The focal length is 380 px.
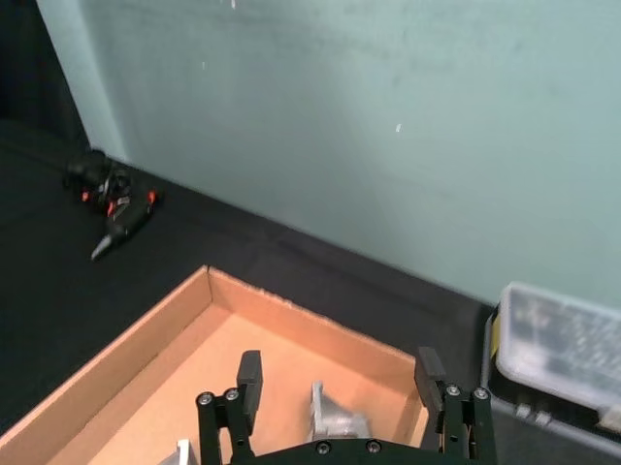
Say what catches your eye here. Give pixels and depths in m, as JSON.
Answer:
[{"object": "angle iron", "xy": [335, 419], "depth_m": 0.237}]

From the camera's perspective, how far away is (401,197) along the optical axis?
659 mm

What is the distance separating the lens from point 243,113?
74.4 centimetres

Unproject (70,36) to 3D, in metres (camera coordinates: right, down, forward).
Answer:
(-0.532, -0.438, 0.840)

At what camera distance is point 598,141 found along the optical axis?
1.555 ft

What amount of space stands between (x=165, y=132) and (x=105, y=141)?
0.24 metres

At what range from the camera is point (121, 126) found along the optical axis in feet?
3.19

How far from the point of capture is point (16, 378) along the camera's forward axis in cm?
27.5

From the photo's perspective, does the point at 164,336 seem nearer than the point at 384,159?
Yes

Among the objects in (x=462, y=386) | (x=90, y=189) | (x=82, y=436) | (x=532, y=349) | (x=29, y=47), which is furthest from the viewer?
(x=29, y=47)

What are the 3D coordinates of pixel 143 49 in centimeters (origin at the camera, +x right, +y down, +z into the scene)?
(-34.9, -38.5, 79.4)

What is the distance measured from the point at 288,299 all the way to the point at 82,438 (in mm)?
182

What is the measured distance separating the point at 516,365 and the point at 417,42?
17.43 inches

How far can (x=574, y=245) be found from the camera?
0.55 meters

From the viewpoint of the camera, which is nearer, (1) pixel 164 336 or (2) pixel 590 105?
(1) pixel 164 336

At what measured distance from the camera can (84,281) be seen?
0.35 m

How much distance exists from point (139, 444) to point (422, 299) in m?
0.26

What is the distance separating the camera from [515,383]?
0.26 meters
